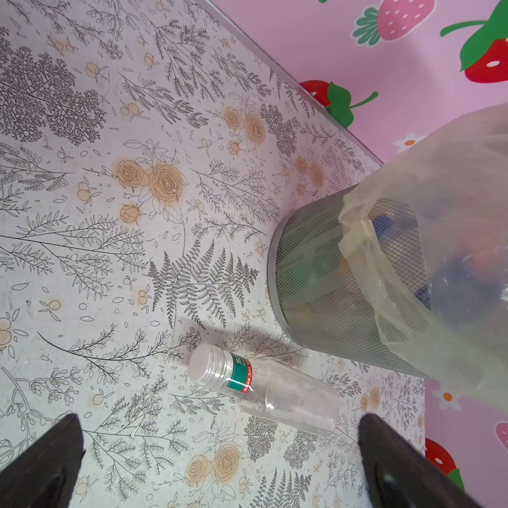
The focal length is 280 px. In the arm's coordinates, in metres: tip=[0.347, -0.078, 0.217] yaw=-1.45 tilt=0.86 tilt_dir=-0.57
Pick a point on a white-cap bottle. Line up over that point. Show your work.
White-cap bottle: at (278, 394)
Spot straight below the gripper: (92, 353)
Gap right in the picture ≈ 0.179 m
Gap up in the picture ≈ -0.050 m
Picture right, in the arm's axes = (cos(yaw), sin(yaw)) = (cos(-1.45), sin(-1.45)) = (0.121, -0.993)
Picture up, in the arm's axes = (-sin(yaw), cos(yaw)) = (0.993, 0.121)
Move = gap right × picture right + gap up × picture up = 0.179 × (0.121, -0.993) + (-0.050) × (0.993, 0.121) = (-0.028, -0.184) m
Goal = tip + move = (0.347, -0.078) + (-0.028, -0.184) = (0.319, -0.262) m
Distance to move = √((-0.028)² + (-0.184)²) = 0.186 m
Lined up already (within 0.02 m)? 0.186 ≥ 0.02, so no
